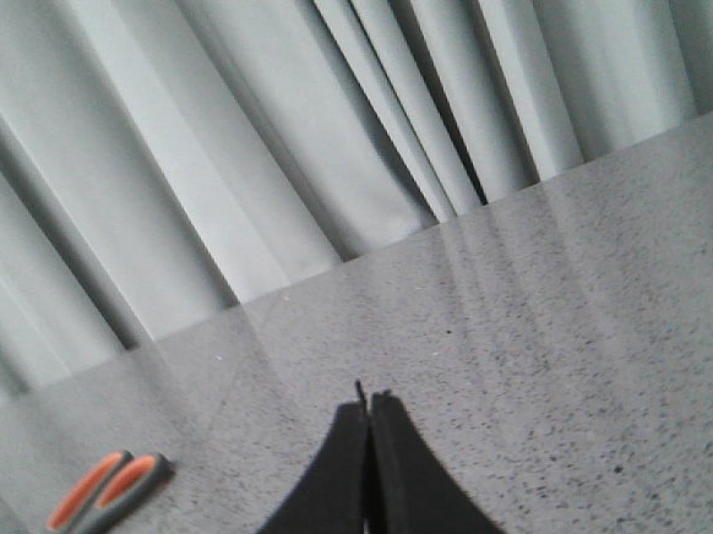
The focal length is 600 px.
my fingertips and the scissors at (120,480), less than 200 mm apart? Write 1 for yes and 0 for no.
0
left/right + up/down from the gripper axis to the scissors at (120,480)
156 mm to the left and 181 mm down
